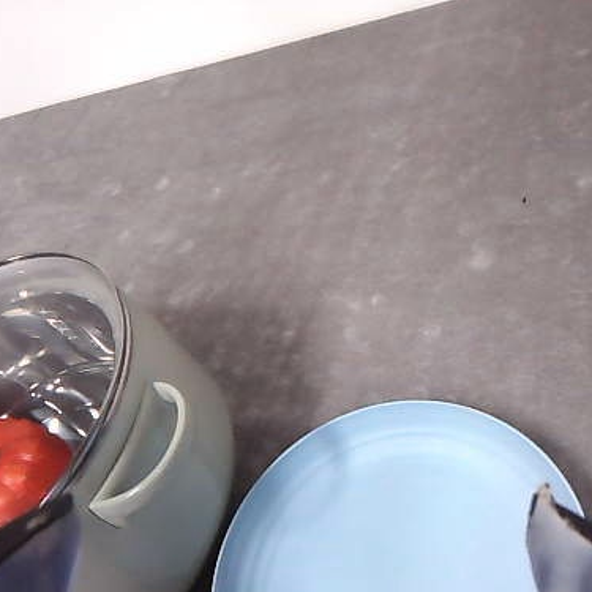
Q: From the camera's view, is it false that the orange pumpkin is to the right of the gripper?
A: yes
Q: Suppose the right side of the image were blacked out. Would the lid be hidden?
A: no
Q: If the gripper shifted slightly right, as seen from its camera, would its distance to the orange pumpkin become larger or smaller?
A: larger
Q: Suppose the image is mirrored across its horizontal midline. Is the lid then left or right of centre?
A: left
